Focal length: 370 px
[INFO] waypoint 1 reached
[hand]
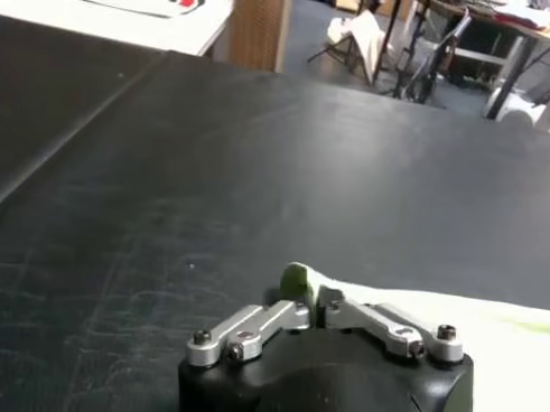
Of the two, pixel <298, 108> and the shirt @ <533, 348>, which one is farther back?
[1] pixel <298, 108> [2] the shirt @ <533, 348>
[1] pixel <298, 108>
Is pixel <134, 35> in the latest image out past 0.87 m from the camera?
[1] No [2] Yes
[1] No
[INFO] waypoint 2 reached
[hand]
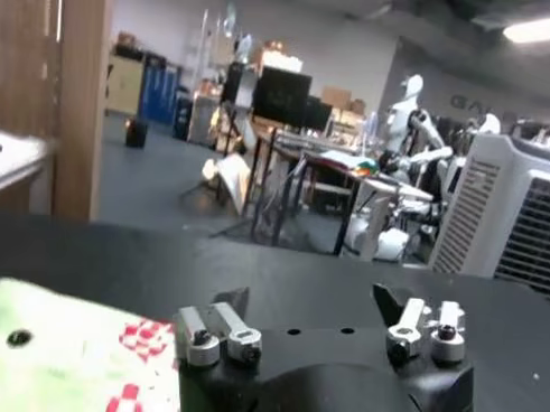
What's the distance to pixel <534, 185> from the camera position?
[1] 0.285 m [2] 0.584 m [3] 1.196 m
[3] 1.196 m
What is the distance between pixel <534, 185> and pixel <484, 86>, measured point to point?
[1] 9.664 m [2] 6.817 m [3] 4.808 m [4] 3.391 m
[2] 6.817 m
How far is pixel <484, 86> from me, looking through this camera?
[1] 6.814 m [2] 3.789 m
[1] 6.814 m
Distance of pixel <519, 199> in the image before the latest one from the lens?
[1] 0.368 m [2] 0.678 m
[1] 0.368 m
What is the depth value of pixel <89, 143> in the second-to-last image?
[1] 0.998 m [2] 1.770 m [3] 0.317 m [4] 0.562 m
[3] 0.317 m
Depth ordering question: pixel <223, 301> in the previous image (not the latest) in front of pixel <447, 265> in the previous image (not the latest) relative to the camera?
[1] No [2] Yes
[2] Yes
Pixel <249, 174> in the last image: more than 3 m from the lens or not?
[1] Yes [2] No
[1] Yes
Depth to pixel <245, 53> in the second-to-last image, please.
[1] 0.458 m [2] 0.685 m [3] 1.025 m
[3] 1.025 m
